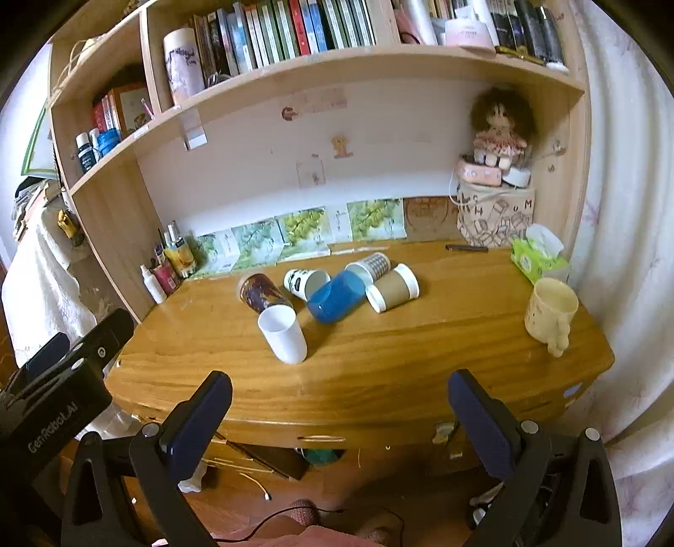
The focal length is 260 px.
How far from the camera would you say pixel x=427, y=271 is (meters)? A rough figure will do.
about 0.58 metres
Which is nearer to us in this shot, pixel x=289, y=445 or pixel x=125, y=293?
pixel x=289, y=445
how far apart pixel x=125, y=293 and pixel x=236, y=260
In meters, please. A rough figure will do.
about 0.38 metres
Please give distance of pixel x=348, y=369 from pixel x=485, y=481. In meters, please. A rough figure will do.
about 0.87 metres
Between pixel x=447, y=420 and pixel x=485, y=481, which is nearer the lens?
pixel x=447, y=420
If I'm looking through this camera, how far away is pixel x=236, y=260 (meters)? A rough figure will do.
about 0.79 metres
